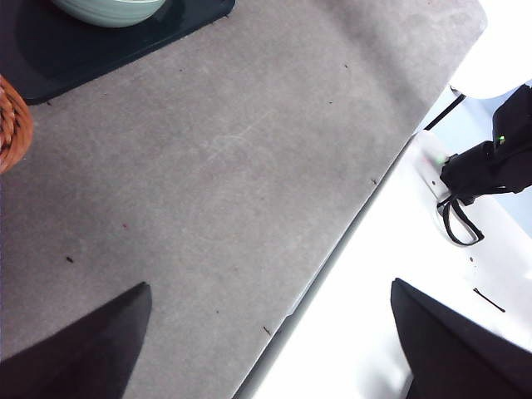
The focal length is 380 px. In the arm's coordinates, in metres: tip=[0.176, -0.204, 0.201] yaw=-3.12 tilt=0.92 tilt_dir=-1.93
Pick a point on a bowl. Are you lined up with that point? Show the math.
Bowl: pixel (102, 12)
Going straight down, the gripper lands at: (163, 347)
Gap right in the picture ≈ -0.087 m
Gap up in the picture ≈ 0.229 m
Picture right, in the arm's axes = (cos(yaw), sin(yaw)) = (cos(-3.12), sin(-3.12)) = (-1.000, -0.022)
Picture up, in the arm's axes = (-sin(yaw), cos(yaw)) = (0.022, -1.000)
Move = gap right · picture right + gap up · picture up = -0.087 · (-1.000, -0.022) + 0.229 · (0.022, -1.000) = (0.092, -0.227) m
New position = tip + move = (0.176, -0.204) + (0.092, -0.227) = (0.268, -0.431) m
Length of the move = √(0.092² + (-0.227)²) = 0.245 m
Lined up (within 0.02 m)? 0.245 ≥ 0.02, so no
